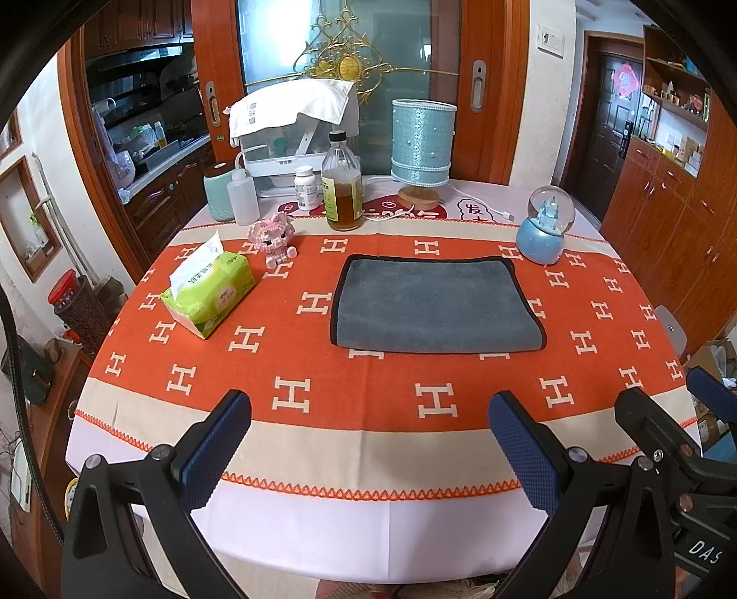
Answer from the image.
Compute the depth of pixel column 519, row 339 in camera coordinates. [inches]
13.7 in
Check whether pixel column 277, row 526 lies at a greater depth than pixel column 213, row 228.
nope
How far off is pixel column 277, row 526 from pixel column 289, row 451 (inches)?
3.6 in
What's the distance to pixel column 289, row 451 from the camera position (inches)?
11.0 in
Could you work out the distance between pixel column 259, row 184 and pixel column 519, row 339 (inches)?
27.9 in
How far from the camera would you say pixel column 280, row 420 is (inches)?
12.0 in
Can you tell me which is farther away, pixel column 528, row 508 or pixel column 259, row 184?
pixel column 259, row 184
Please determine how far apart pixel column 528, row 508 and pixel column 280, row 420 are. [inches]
12.0 in
